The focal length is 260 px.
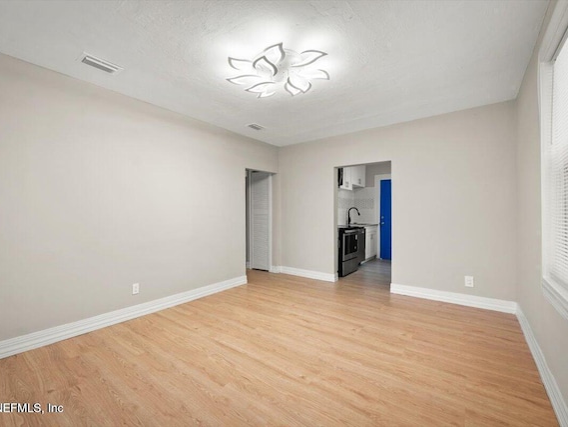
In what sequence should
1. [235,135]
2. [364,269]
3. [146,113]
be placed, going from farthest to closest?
[364,269] > [235,135] > [146,113]

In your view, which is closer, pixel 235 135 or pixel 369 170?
pixel 235 135

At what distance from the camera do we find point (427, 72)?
263 centimetres

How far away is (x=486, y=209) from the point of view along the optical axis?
348cm

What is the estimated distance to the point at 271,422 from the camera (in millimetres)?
1541

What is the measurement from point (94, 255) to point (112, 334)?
0.85 metres

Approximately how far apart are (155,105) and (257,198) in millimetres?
2874

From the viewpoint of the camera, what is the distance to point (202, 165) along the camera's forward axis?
392 centimetres

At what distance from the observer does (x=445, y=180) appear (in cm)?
375

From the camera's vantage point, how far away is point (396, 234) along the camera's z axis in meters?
4.12

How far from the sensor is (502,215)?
3.38m

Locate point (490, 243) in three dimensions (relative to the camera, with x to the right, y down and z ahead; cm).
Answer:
(263, 38, 346)

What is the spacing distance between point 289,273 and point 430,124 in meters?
3.51

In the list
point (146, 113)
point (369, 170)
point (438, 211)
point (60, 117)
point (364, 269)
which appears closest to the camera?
point (60, 117)

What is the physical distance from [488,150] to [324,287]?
296 cm

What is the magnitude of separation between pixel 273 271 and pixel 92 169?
3724 mm

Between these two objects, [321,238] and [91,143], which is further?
[321,238]

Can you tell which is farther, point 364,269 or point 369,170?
point 369,170

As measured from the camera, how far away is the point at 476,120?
3.54 metres

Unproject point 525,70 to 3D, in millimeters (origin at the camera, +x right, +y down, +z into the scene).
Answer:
(2312, -1372, 2619)

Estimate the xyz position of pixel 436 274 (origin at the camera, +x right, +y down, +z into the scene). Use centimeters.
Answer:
(215, 86, 380)

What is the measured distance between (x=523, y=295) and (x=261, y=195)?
4.31m

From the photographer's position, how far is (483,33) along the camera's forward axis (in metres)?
2.07
